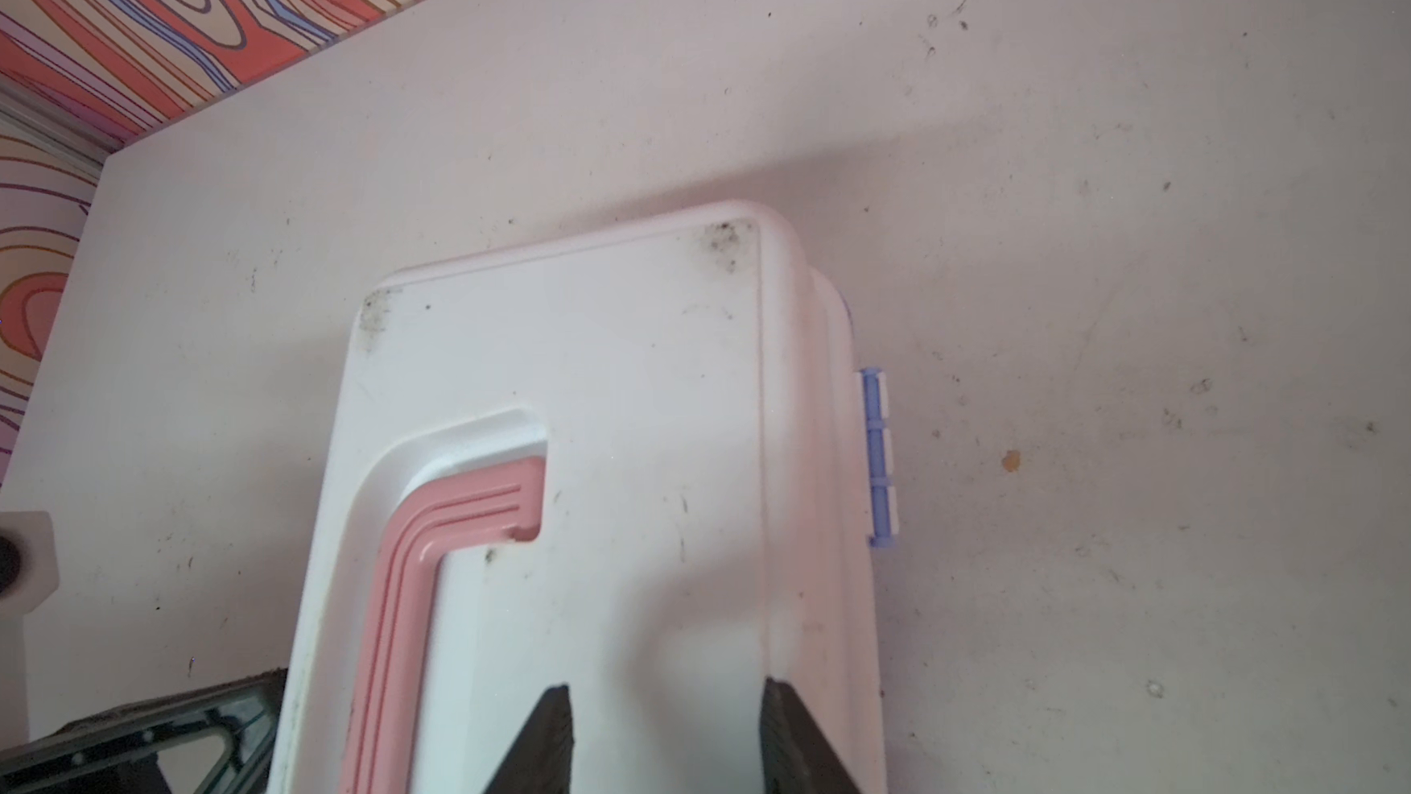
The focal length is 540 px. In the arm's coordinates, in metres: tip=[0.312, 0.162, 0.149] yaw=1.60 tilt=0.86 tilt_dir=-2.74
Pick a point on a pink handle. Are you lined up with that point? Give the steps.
Pink handle: at (417, 594)
Where the gripper would land if lowered straight down: (677, 704)
Gap right in the image ~ -0.075 m
Gap up in the image ~ 0.020 m
Image right, in the arm's axes = (cos(yaw), sin(yaw)) = (cos(1.60), sin(1.60)) = (-0.029, 1.000)
Image up, in the arm's axes = (-sin(yaw), cos(yaw)) = (-1.000, -0.029)
Move = gap right * image right + gap up * image up = -0.075 * (-0.029, 1.000) + 0.020 * (-1.000, -0.029) = (-0.018, -0.076) m
Target = tip + move = (0.312, 0.162) + (-0.018, -0.076) = (0.294, 0.086) m
Length of the move = sqrt((-0.018)**2 + (-0.076)**2) = 0.078 m
Lined up (within 0.02 m)? 0.078 >= 0.02, so no
